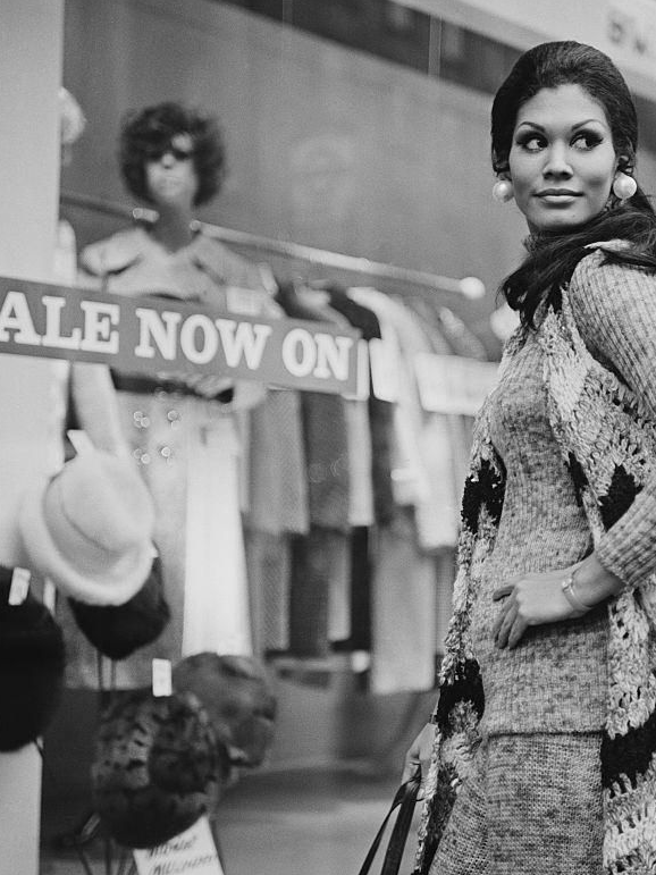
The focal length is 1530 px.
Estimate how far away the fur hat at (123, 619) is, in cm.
391.0
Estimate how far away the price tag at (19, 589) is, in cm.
358.0
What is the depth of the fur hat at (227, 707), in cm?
417.6
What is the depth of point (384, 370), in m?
4.820
